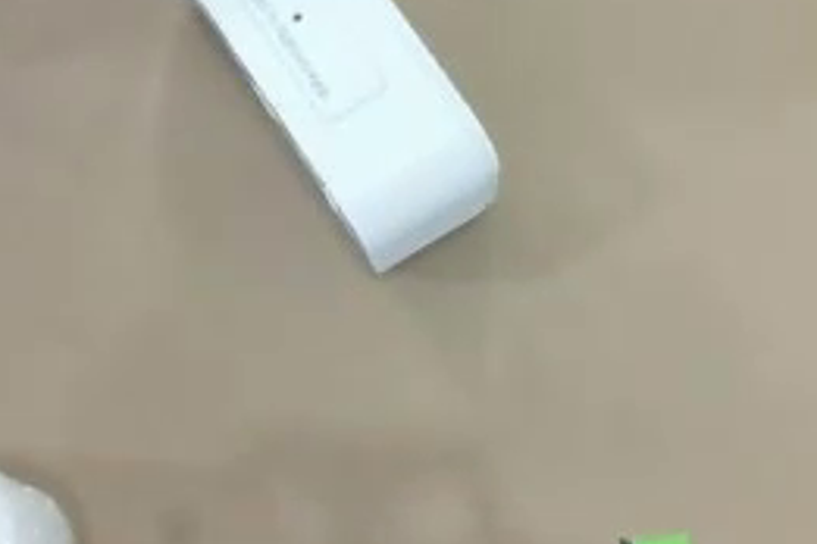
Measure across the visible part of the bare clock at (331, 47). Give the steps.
Actual span ≈ 4.9 cm
Edge pixels: (259, 96), (397, 4)
Span in pixels = √((397 − 259)² + (96 − 4)²) = 166 px
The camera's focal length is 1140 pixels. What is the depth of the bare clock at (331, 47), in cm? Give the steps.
Depth = focal length × actual span ÷ span in pixels = 1140 × 4.9 ÷ 166 = 33.7 cm
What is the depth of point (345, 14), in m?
0.328
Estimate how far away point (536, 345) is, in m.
0.376
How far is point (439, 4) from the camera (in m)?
0.402
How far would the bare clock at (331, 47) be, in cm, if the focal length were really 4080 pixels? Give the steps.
Depth = focal length × actual span ÷ span in pixels = 4080 × 4.9 ÷ 166 = 120.4 cm
